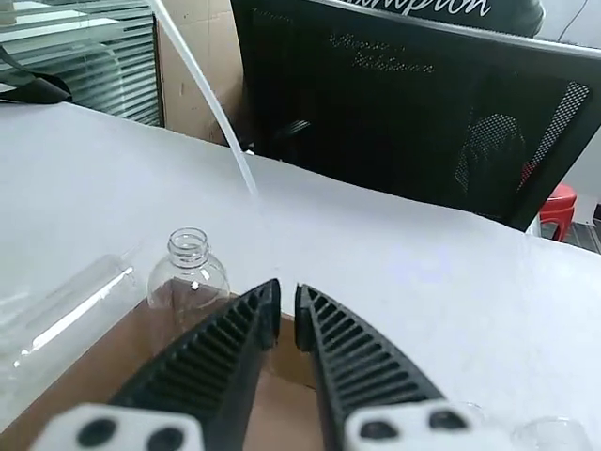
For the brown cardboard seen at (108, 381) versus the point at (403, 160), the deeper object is the point at (403, 160).
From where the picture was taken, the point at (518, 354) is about 32.6 cm away.
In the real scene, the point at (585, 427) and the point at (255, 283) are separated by 25.3 cm, point to point.
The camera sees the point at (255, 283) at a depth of 35.0 cm.
